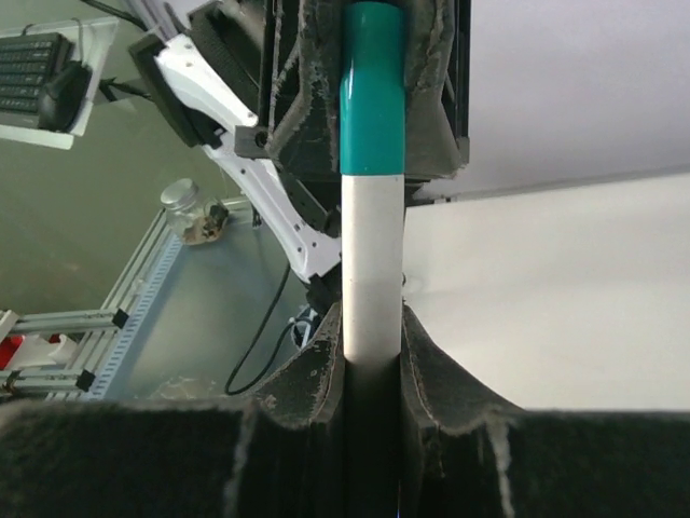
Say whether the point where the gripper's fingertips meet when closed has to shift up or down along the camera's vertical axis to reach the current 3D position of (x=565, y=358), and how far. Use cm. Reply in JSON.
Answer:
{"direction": "down", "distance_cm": 10.4}

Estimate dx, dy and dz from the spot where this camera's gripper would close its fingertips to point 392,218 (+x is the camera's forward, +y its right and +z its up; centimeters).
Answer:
(-5.6, 0.0, 2.5)

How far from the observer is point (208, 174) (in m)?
0.910

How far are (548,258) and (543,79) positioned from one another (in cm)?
26.4

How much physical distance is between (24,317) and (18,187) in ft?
2.627

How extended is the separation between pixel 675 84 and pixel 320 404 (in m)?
0.777

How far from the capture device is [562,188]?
72.6cm

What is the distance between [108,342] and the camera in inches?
33.39

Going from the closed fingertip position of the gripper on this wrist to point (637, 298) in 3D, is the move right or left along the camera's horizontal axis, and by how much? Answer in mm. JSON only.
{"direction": "right", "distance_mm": 362}

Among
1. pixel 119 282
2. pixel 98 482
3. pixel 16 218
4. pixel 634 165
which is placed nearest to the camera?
pixel 98 482

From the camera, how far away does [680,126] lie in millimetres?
670

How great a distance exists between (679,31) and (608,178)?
0.229 m

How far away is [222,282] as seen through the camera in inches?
33.68

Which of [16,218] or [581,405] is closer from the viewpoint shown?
[581,405]

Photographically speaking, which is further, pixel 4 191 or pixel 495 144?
pixel 4 191

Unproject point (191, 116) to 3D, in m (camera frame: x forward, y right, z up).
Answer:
(0.461, -0.148, 0.138)

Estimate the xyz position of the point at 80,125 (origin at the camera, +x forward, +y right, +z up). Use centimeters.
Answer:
(66.4, -36.3, 18.4)

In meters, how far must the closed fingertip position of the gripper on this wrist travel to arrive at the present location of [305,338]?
0.564

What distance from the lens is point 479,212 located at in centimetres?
75.3

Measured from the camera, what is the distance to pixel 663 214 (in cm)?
62.7

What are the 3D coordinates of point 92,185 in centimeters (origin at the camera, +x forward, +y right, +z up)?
(152.6, -79.7, 23.4)

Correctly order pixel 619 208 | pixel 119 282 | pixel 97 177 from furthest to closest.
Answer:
pixel 97 177 > pixel 119 282 > pixel 619 208

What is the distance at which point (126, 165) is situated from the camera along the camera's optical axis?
1415 mm

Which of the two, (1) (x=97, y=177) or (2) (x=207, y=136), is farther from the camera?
(1) (x=97, y=177)

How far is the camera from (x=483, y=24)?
2.037ft

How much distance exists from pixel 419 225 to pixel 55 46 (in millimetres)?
610

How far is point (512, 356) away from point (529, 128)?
37.7 cm
